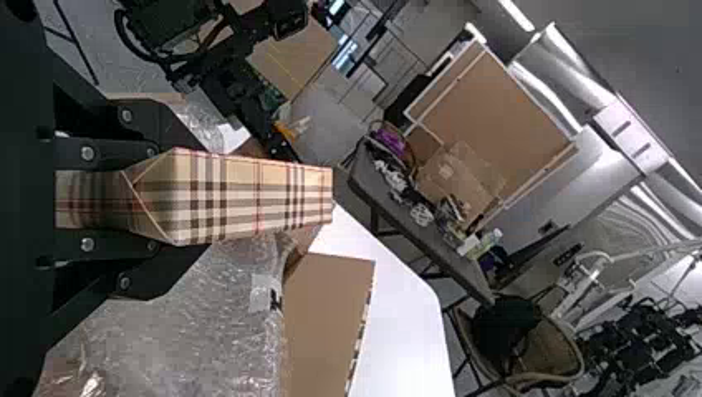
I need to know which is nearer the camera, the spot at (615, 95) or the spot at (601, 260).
the spot at (601, 260)

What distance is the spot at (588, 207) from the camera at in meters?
4.15 m

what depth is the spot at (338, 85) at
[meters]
5.30 m

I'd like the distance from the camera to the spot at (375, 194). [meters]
1.31 m

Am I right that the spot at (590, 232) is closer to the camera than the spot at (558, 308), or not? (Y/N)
N

